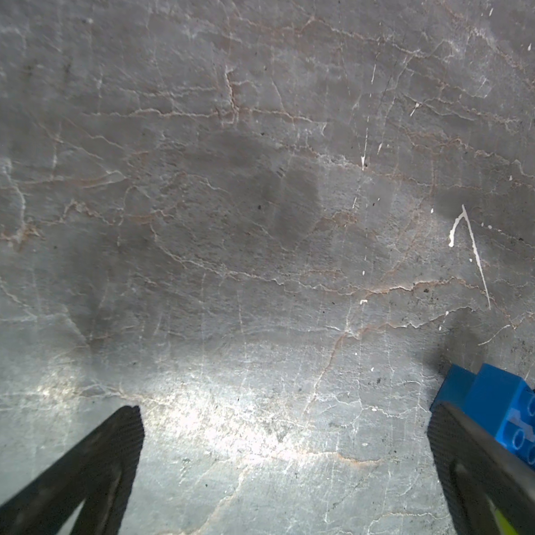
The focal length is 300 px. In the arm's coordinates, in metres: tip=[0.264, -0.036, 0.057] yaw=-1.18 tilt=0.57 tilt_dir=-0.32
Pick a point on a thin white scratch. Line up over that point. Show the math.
Thin white scratch: at (475, 251)
Where the gripper would land: (246, 368)
Offset right in the image: about 0.147 m
Offset up in the image: about 0.049 m
Image right, in the arm's axes = (cos(yaw), sin(yaw)) = (cos(-1.18), sin(-1.18)) = (0.381, -0.925)
Image up, in the arm's axes = (-sin(yaw), cos(yaw)) = (0.925, 0.381)
Move = offset right * image right + offset up * image up = 0.147 * (0.381, -0.925) + 0.049 * (0.925, 0.381) = (0.101, -0.117) m
Goal = tip + move = (0.264, -0.036) + (0.101, -0.117) = (0.365, -0.153) m
Length of the move = sqrt(0.101^2 + (-0.117)^2) = 0.155 m
Lined up before moving (within 0.02 m)? 0.155 >= 0.02, so no
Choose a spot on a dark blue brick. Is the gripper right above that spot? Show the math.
Dark blue brick: at (503, 403)
Where the gripper would land: (246, 368)
Offset right in the image: about 0.122 m
Offset up in the image: about -0.022 m
Image right, in the arm's axes = (cos(yaw), sin(yaw)) = (cos(-1.18), sin(-1.18)) = (0.381, -0.925)
Image up, in the arm's axes = (-sin(yaw), cos(yaw)) = (0.925, 0.381)
Move = offset right * image right + offset up * image up = 0.122 * (0.381, -0.925) + (-0.022) * (0.925, 0.381) = (0.026, -0.121) m
Goal = tip + move = (0.264, -0.036) + (0.026, -0.121) = (0.290, -0.157) m
Length of the move = sqrt(0.026^2 + (-0.121)^2) = 0.124 m
Lined up (within 0.02 m)? 0.124 >= 0.02, so no
